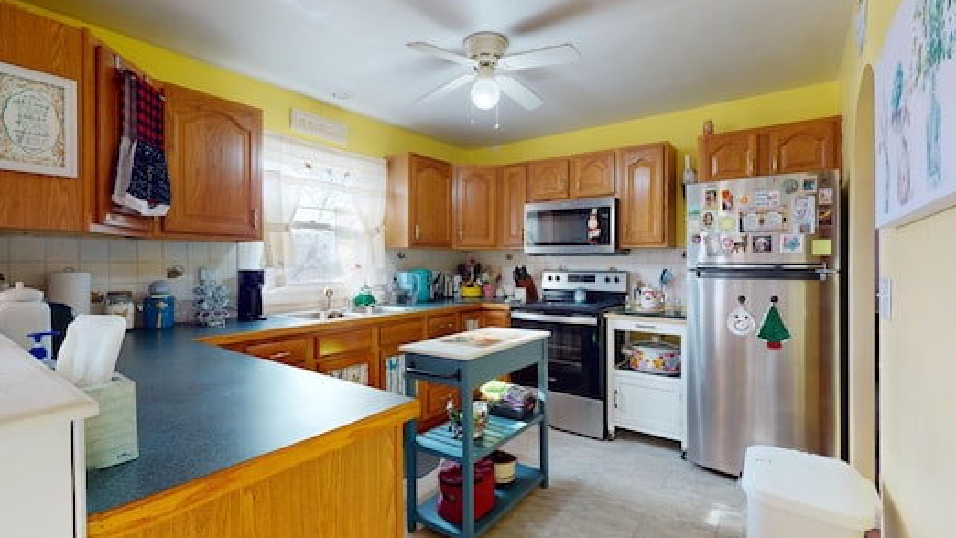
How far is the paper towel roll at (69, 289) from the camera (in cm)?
205.1
